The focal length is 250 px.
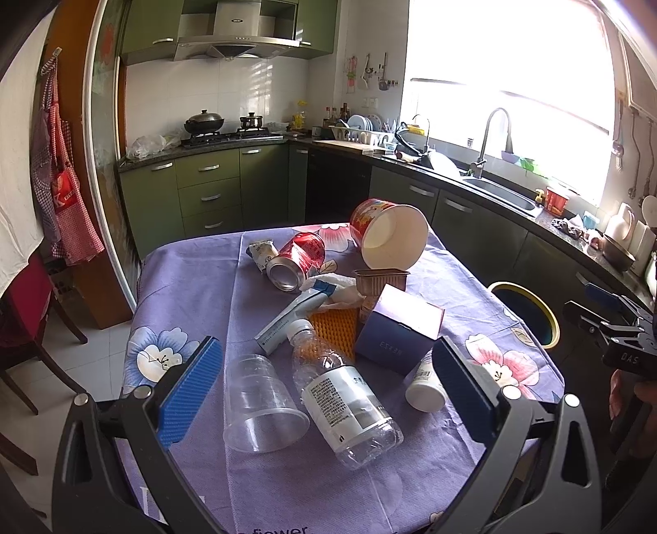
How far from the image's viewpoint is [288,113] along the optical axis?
206.4 cm

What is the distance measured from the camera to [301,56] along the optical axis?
1.733m

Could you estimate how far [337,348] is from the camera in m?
0.291

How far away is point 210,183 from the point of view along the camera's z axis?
5.102 ft

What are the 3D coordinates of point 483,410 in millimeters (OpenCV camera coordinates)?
(51, 46, 61)

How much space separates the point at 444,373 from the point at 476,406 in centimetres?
2.7

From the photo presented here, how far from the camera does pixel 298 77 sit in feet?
6.258

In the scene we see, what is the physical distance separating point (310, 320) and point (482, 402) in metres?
0.277

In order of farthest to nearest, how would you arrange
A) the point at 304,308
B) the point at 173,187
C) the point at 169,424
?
the point at 173,187
the point at 304,308
the point at 169,424

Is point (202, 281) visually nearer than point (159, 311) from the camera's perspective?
No

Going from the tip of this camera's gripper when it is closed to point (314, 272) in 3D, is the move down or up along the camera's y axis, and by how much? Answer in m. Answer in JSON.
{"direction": "up", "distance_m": 0.030}

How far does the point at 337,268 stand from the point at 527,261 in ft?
2.393

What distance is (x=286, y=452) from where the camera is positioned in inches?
7.72

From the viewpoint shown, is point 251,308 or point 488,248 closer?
point 251,308

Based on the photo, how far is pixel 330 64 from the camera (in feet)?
5.531

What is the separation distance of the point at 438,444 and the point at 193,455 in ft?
0.829

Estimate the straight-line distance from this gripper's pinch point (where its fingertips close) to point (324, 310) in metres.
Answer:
0.206

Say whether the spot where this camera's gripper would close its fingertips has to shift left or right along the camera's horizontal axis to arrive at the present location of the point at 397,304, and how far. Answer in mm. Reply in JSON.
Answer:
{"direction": "right", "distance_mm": 78}

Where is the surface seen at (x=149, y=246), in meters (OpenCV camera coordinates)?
(-1.268, -0.164, 1.484)

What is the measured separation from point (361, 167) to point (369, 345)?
1160 mm

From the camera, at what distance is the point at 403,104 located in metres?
1.443

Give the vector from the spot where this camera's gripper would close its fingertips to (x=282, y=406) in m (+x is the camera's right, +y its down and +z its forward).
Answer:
(-0.035, 0.074, 0.048)

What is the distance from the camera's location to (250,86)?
172.1 cm

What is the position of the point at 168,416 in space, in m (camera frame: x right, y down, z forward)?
(-0.050, 0.047, 0.058)

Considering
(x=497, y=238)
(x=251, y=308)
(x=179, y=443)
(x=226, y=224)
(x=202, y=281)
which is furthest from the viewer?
(x=226, y=224)

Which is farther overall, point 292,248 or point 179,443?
point 292,248

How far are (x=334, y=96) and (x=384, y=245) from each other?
197.3 centimetres
